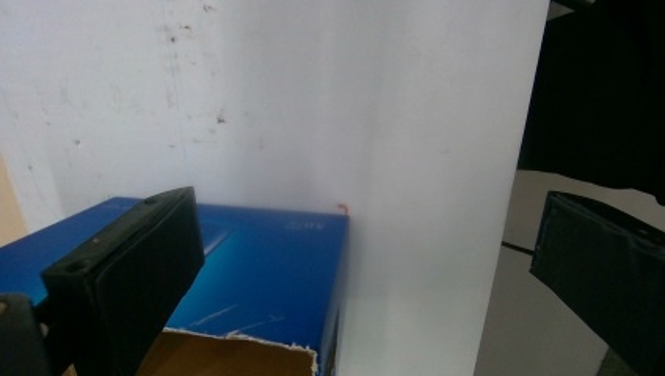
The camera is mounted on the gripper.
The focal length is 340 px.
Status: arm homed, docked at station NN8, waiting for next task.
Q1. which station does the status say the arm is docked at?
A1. The arm is docked at station NN8.

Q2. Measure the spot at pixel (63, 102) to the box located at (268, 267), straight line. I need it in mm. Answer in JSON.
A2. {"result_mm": 264}

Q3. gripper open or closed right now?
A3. Open, fingers wide apart

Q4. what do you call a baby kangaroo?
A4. A joey

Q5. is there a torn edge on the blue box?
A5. Yes, the near edge of the blue box is torn, showing brown cardboard.

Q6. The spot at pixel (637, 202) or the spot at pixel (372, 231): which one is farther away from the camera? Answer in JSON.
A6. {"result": "spot at pixel (637, 202)"}

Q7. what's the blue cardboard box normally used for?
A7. It's normally used to hold, store or ship things.

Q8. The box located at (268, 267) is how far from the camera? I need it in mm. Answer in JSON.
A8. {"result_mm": 237}

